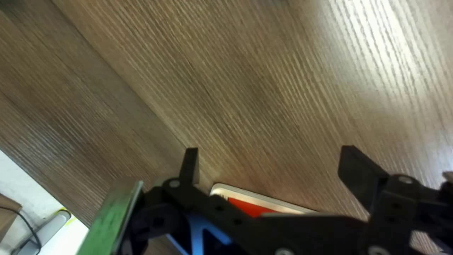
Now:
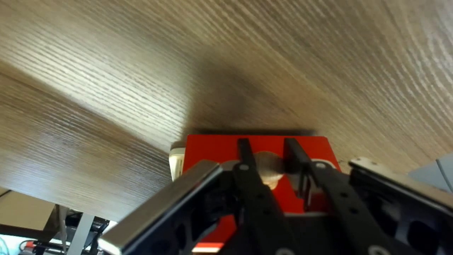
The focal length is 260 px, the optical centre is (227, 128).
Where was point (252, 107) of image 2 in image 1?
[299, 163]
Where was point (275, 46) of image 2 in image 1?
[334, 120]
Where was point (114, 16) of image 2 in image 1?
[232, 66]
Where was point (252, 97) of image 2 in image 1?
[302, 155]
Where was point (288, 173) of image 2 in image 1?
on the gripper
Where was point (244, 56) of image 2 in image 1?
[309, 120]
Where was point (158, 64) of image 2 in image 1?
[244, 108]
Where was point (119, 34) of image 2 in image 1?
[229, 78]
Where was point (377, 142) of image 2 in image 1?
hidden
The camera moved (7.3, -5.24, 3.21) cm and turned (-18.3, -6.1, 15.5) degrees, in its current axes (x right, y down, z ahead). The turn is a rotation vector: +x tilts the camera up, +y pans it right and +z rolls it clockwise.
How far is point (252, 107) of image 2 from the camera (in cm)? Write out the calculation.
In image 1: (299, 163)
Lens distortion: small
Without the rotation = (299, 163) rotated by (18.3, 6.1, -15.5) degrees = (327, 54)
Parallax in x = 327 - 252 = 75 px
Pixels from centre = 327 - 227 = 100 px
Depth = (focal length * move right - pixels from centre * move ahead) / parallax = (260 * 7.3 - 100 * 3.21) / 75 = (1898 - 321) / 75 = 1577 / 75 = 21.0 cm
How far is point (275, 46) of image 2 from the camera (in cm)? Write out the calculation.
In image 1: (334, 120)
Lens distortion: small
Without the rotation = (334, 120) rotated by (18.3, 6.1, -15.5) degrees = (360, -7)
Parallax in x = 360 - 275 = 85 px
Pixels from centre = 360 - 227 = 133 px
Depth = (focal length * move right - pixels from centre * move ahead) / parallax = (260 * 7.3 - 133 * 3.21) / 85 = (1898 - 426.93) / 85 = 1471.07 / 85 = 17.3 cm
